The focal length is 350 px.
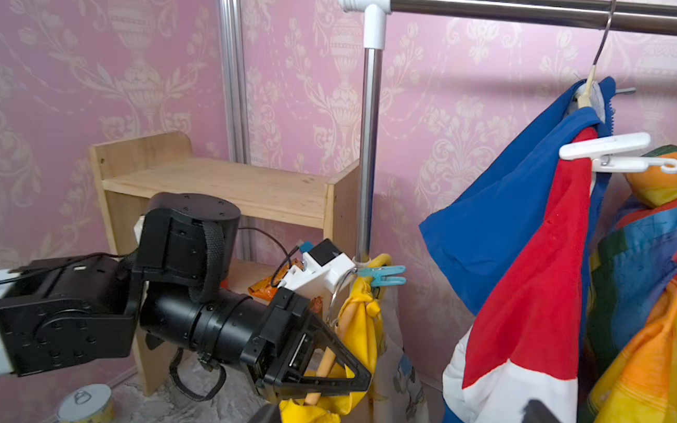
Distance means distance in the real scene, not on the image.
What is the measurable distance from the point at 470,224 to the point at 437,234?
0.159 ft

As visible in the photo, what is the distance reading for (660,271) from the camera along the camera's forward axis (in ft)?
0.767

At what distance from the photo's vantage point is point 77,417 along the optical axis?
2.216 feet

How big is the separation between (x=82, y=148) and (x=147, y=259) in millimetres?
559

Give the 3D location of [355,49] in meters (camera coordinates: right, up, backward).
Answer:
(0.040, 0.305, -0.721)

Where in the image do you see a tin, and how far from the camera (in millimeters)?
(86, 413), 680 millimeters

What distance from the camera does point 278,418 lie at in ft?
0.316

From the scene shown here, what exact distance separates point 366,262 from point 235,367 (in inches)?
7.15

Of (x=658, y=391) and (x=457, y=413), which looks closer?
(x=658, y=391)

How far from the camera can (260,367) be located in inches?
11.19

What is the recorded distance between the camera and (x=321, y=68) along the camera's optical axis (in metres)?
0.785

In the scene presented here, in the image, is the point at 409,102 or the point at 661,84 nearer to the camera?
the point at 661,84

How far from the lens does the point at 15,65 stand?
2.137 ft

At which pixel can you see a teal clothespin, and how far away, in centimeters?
[385,274], 40.0 centimeters

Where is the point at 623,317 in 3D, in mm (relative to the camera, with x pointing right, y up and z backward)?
(240, -83, -256)

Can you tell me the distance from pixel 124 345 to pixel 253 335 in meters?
0.096

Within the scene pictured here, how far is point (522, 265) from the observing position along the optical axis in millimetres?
245

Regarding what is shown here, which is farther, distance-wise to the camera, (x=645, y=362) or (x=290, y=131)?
(x=290, y=131)

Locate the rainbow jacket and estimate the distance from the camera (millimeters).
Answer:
(652, 348), 199 millimeters

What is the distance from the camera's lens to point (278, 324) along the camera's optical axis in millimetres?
294
